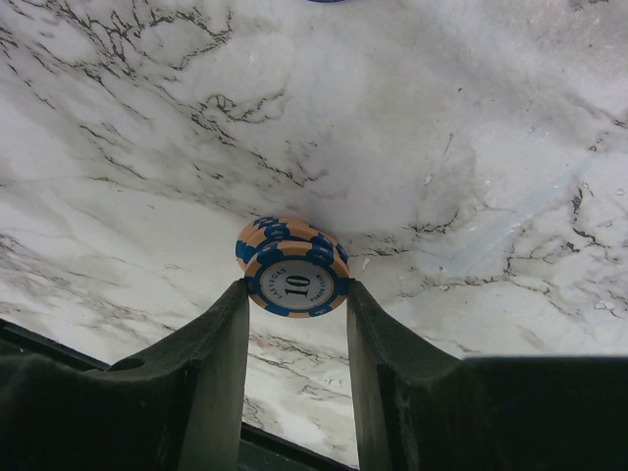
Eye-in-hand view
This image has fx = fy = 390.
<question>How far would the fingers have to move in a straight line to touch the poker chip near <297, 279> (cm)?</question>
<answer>0.5</answer>
